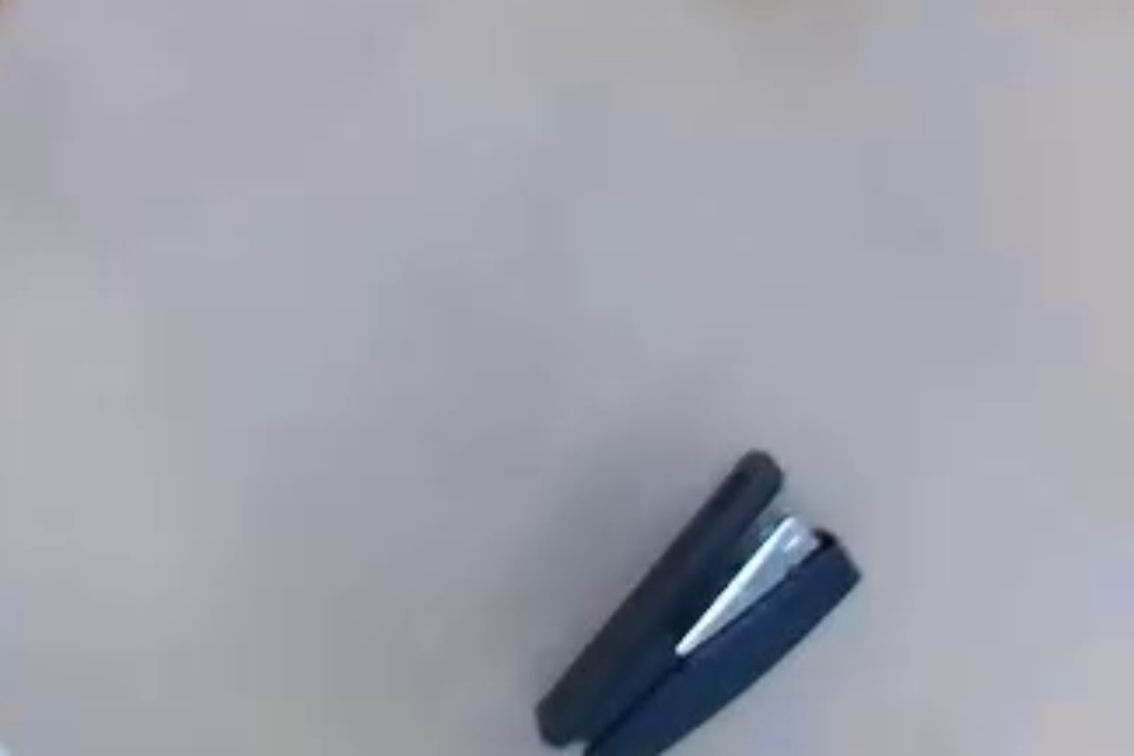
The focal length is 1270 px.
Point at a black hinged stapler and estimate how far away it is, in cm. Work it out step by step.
Pixel: (747, 579)
Endpoints: (576, 744), (799, 521)
Size in the image = √((799 − 576)² + (744 − 521)²) = 315 px
True size ≈ 10.5 cm
Distance from the camera = focal length × true size / size in the image = 1270 × 10.5 / 315 = 42.3 cm
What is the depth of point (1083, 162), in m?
0.418
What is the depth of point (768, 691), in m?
0.440
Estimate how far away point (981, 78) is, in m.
0.417
